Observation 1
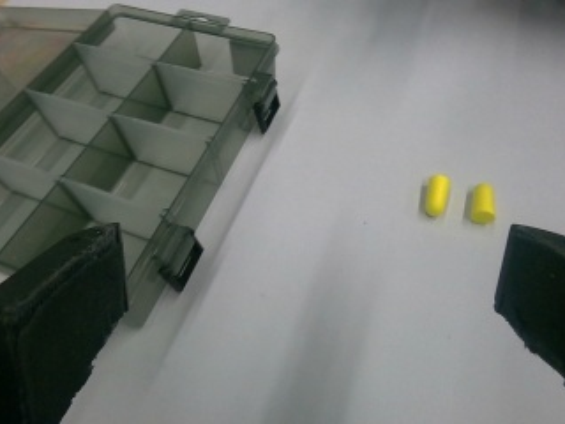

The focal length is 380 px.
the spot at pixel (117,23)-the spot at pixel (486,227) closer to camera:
The spot at pixel (486,227)
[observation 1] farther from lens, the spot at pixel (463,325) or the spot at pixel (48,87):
The spot at pixel (48,87)
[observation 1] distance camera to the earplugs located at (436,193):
224 millimeters
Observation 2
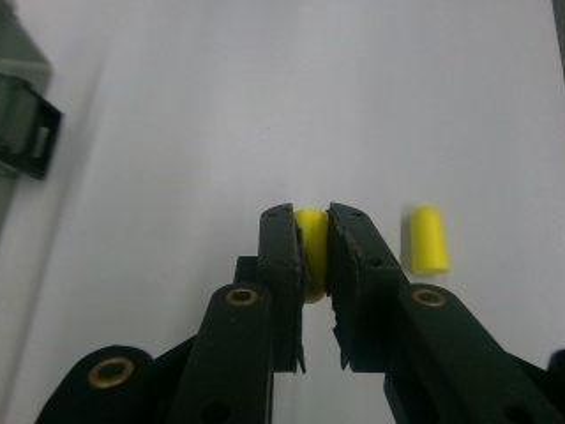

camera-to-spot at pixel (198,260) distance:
139 millimeters
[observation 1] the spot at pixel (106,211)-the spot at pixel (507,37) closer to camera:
The spot at pixel (106,211)
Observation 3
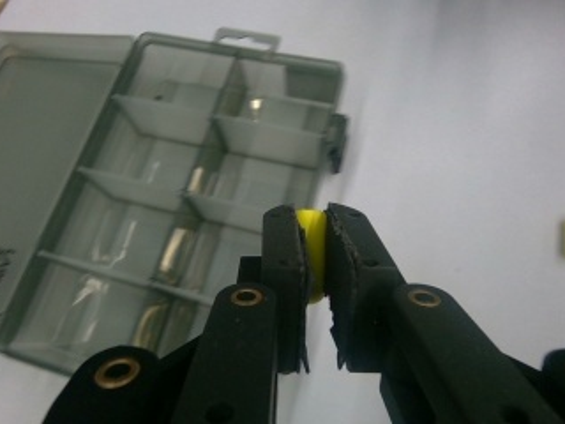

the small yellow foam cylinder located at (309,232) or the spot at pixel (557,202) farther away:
The spot at pixel (557,202)
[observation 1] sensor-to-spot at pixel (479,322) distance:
198 millimeters
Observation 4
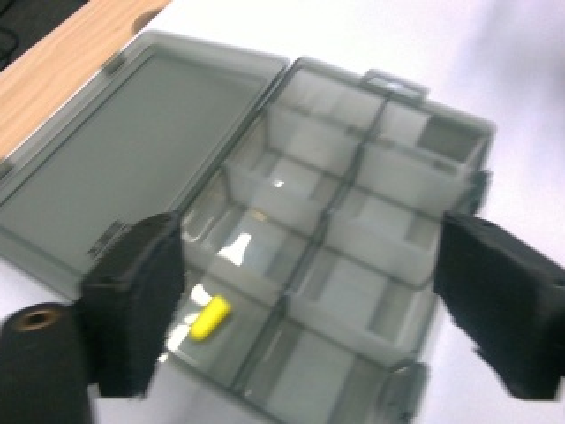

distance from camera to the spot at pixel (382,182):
237 millimeters
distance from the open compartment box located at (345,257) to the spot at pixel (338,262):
5 millimeters
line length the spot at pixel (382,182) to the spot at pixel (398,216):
24 millimeters
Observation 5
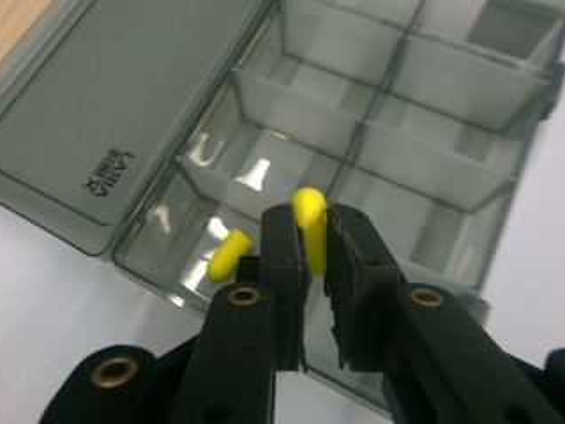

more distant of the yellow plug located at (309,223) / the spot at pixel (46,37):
The spot at pixel (46,37)
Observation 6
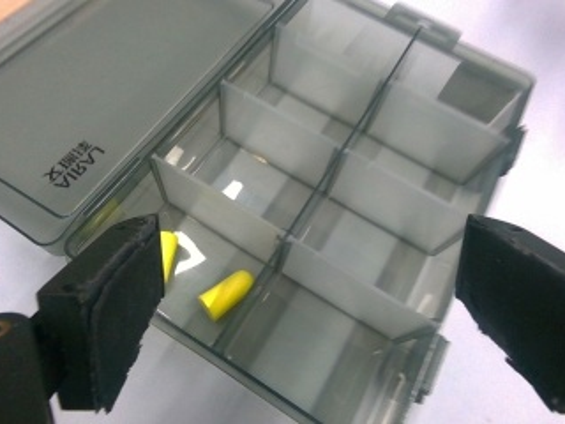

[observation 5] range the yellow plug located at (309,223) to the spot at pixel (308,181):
107 millimeters
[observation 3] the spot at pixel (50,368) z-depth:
175 millimeters
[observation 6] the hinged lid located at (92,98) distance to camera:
207 millimeters
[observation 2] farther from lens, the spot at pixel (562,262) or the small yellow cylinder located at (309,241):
The spot at pixel (562,262)
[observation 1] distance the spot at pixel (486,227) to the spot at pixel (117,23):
290 millimeters
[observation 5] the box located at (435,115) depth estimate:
205 millimeters
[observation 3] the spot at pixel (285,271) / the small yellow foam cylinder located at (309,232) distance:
25 millimeters
